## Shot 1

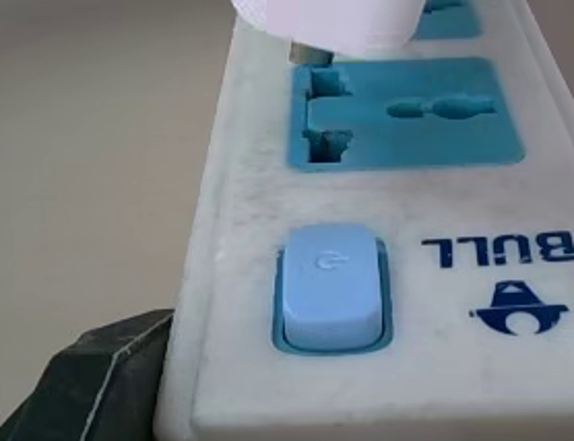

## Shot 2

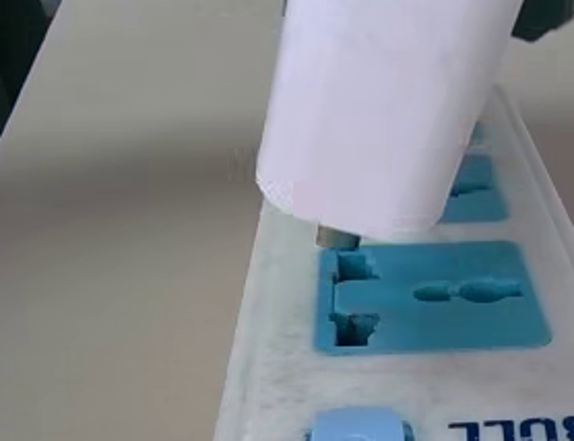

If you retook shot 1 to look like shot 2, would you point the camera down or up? Up
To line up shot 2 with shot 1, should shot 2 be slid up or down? Up
